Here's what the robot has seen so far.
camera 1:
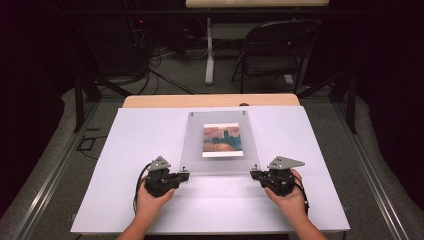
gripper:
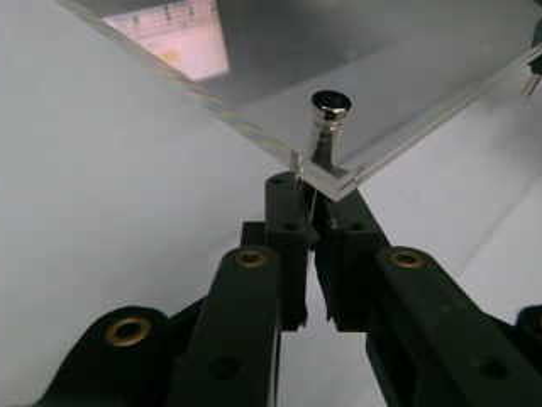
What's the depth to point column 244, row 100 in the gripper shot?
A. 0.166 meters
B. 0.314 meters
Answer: A. 0.166 meters
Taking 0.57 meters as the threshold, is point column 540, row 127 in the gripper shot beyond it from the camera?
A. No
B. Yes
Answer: A. No
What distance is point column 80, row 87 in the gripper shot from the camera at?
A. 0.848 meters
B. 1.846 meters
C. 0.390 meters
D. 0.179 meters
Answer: D. 0.179 meters
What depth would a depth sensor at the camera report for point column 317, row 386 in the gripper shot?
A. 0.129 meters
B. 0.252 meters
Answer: A. 0.129 meters
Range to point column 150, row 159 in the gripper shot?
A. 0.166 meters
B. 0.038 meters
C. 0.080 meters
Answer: A. 0.166 meters
